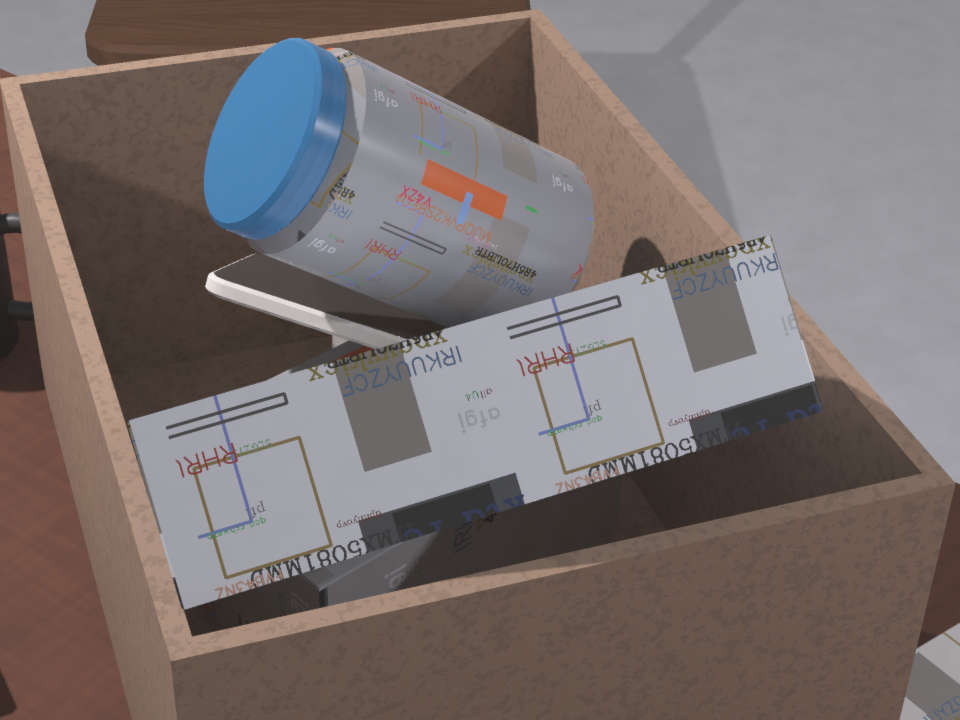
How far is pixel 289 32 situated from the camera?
5.704 ft

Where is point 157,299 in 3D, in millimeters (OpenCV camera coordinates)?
(-160, -30, 884)

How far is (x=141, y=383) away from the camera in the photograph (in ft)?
2.935

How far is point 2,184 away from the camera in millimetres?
1055

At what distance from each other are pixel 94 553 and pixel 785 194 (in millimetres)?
1787

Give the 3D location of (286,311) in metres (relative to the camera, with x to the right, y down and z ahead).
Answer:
(-0.081, -0.020, 0.742)

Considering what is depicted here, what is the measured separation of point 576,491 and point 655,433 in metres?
0.223

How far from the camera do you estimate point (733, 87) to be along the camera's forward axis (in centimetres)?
267.1

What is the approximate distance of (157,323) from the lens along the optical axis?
0.892 metres

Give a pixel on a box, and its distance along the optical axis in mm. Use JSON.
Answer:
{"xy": [472, 420], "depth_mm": 545}

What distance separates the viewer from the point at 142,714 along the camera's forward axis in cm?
65.6

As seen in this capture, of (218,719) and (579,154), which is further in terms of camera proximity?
(579,154)

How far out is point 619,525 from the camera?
2.678 feet

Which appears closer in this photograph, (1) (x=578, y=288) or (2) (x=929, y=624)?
(2) (x=929, y=624)

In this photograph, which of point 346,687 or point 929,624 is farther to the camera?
point 929,624

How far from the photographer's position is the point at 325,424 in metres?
0.538

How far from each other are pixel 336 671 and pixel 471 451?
0.078 metres

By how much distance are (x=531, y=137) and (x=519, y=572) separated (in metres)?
0.392
